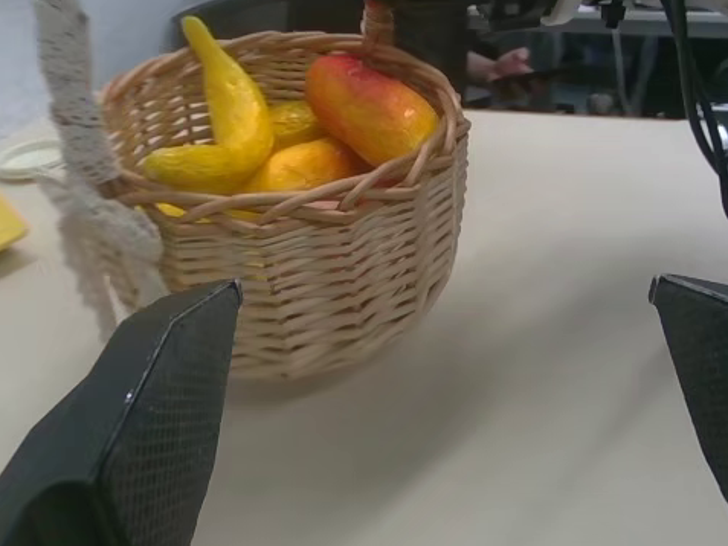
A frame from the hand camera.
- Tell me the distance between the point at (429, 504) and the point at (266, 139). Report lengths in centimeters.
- Estimated: 20.6 cm.
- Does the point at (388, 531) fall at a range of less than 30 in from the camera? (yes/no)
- yes
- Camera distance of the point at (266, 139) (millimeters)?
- Depth: 330 mm.
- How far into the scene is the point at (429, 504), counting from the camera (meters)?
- The depth is 0.284 m.
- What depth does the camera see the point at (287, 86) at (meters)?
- The camera is 0.390 m from the point at (287, 86).
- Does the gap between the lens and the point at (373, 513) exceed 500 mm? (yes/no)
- no
